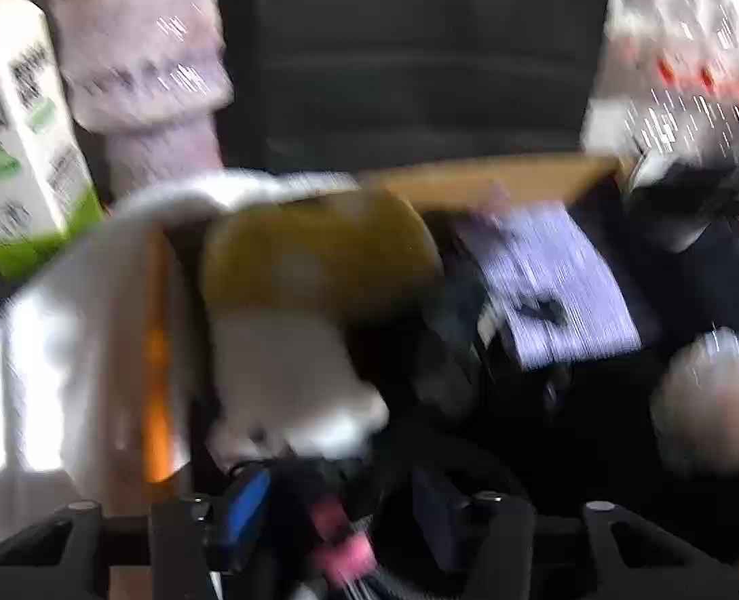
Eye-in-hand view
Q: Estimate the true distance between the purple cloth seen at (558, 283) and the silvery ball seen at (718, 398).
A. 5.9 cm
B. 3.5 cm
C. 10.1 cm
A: C.
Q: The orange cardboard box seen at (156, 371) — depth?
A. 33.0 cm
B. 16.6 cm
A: B.
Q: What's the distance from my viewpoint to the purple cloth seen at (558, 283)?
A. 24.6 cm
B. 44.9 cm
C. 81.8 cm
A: A.
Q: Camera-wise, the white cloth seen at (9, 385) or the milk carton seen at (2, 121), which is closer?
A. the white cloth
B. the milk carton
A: A.
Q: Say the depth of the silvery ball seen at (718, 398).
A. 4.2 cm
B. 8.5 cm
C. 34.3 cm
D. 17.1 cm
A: D.
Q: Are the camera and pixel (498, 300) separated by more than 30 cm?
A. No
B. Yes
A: A.
